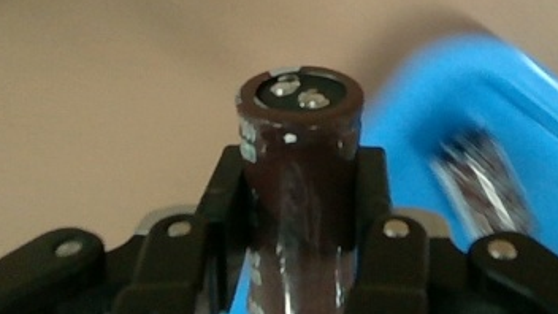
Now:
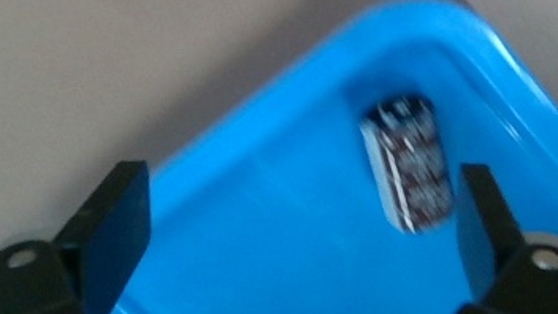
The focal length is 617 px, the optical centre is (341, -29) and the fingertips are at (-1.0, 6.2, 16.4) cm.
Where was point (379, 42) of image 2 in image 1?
[429, 85]
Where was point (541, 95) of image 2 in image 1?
out of view
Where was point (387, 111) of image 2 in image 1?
[449, 144]
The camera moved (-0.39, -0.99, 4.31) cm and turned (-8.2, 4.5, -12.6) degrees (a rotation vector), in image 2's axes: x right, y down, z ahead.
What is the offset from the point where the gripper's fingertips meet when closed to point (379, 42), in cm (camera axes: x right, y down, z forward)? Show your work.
In image 1: (429, 85)
Lens distortion: small
Corrected for the turn = (429, 85) rotated by (8.2, -4.5, 12.6) degrees = (362, 6)
Parallax in y = 6 - 42 = -36 px
Pixels from centre = 6 - (-29) = 35 px
Depth = (focal length · move down - pixels from centre · move ahead) / parallax = (617 · (-0.99) - 35 · 4.31) / (-36) = (-610.83 - 150.85) / (-36) = -761.68 / (-36) = 21.2 cm
Right of the camera = (x - centre x) · depth / focal length = (379 - 341) · 21.2 / 617 = 1.3 cm
Down from the camera = (y - centre y) · depth / focal length = (42 - (-29)) · 21.2 / 617 = 2.4 cm
Offset = (right, down, depth) - fingertips = (1.3, 2.4, 21.2) - (-1.0, 6.2, 16.4) = (2.3, -3.8, 4.8) cm
Would closing now pinch that exact spot? no
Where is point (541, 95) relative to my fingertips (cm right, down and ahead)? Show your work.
In image 1: out of view, so can't triangulate
Depth ≈ 22.2 cm
Right of the camera = (x - centre x) · depth / focal length = (541 - 341) · 22.2 / 617 = 7.2 cm
Down from the camera = (y - centre y) · depth / focal length = (95 - (-29)) · 22.2 / 617 = 4.5 cm
Offset = (right, down, depth) - fingertips = (7.2, 4.5, 22.2) - (-1.0, 6.2, 16.4) = (8.2, -1.7, 5.8) cm
Would closing now pinch that exact spot? no
